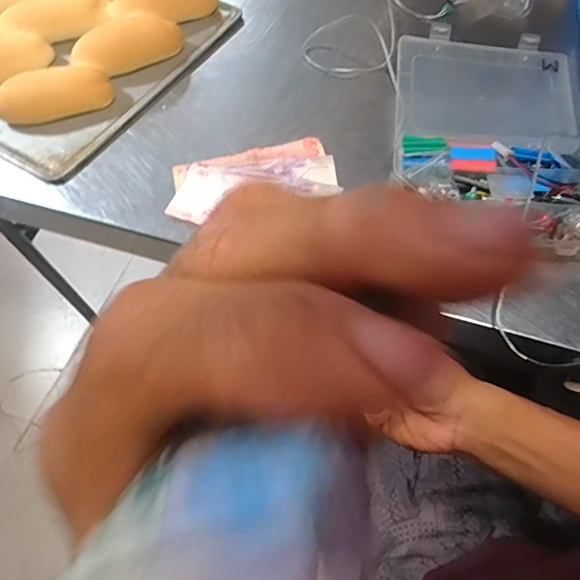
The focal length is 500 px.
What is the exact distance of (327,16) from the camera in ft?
1.97

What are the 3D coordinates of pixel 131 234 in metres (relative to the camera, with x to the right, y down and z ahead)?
(-0.153, -0.056, 0.494)

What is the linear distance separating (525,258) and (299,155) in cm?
24.8

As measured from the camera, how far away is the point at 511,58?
52.5cm

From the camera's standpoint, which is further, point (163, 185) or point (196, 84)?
point (196, 84)

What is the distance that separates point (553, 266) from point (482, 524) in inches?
11.42

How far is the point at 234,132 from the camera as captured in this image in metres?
0.55

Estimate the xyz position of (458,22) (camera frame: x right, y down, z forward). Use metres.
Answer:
(0.228, -0.362, 0.625)

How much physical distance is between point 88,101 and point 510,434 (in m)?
0.52

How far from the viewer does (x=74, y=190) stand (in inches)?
20.03

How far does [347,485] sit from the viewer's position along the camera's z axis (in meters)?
0.63

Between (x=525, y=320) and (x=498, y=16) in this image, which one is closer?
(x=525, y=320)

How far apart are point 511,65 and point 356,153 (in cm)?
21.3

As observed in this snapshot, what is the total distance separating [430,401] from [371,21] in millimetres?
470

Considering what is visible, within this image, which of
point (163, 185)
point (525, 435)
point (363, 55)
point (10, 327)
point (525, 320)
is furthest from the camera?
point (10, 327)

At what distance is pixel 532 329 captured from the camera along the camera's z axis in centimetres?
41.9

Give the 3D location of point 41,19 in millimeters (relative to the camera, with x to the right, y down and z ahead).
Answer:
(-292, -321, 588)

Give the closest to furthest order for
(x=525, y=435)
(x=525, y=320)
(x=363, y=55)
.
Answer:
(x=525, y=435), (x=525, y=320), (x=363, y=55)

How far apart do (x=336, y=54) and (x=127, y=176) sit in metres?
0.29

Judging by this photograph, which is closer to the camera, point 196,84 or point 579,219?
point 579,219

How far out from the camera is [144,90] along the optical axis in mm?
577

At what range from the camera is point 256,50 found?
60.1 cm

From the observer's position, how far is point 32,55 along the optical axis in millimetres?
584
